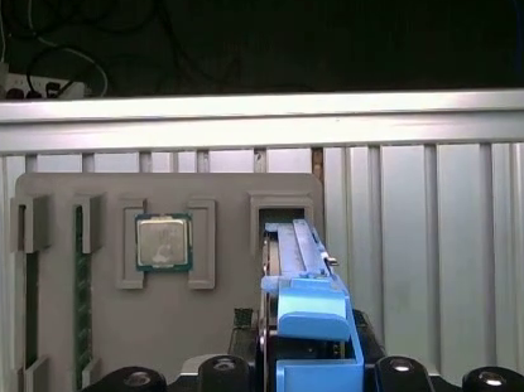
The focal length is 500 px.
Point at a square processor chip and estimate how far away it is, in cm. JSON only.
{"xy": [162, 242], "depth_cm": 32.6}
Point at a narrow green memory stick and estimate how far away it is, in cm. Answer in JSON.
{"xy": [82, 284], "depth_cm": 32.4}
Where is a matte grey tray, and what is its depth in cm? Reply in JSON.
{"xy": [222, 322], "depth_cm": 33.8}
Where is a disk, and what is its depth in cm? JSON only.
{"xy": [309, 314], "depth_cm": 12.8}
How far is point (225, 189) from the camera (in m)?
0.34
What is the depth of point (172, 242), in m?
0.33
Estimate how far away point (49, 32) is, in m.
1.19
